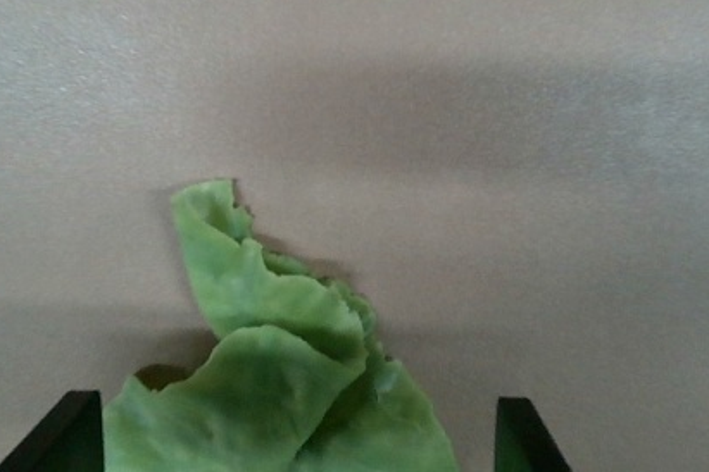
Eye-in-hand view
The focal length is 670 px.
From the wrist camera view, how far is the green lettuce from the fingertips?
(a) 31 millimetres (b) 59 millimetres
a
